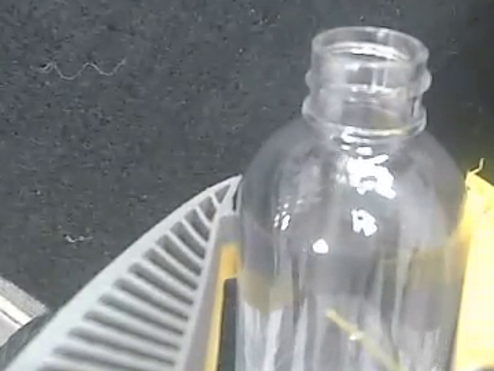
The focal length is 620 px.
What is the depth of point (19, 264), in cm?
20.5
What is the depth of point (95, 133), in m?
0.188
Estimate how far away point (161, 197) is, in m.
0.194
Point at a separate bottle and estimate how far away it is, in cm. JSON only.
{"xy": [354, 245], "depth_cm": 10.6}
